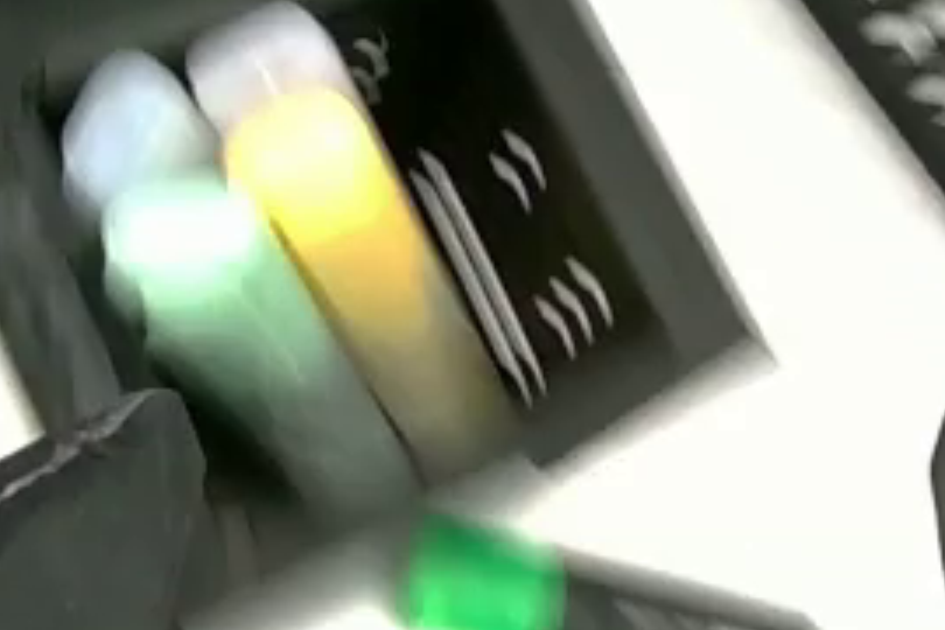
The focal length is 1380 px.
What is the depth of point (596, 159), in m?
0.225
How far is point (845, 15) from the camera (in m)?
0.391
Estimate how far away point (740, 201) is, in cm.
38.1
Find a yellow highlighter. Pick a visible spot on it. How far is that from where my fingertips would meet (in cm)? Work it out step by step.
Where the fingertips would meet: pixel (557, 430), depth ≈ 14.9 cm
Yellow highlighter: pixel (309, 166), depth ≈ 20.9 cm
Forward = object depth - fingertip depth = 20.9 - 14.9 = 6.0 cm
Right of the fingertips ≈ -4.0 cm
Down from the fingertips ≈ -3.3 cm
Straight-line distance = √(forward² + right² + down²) = √(6.0² + (-4.0)² + (-3.3)²) = 7.9 cm
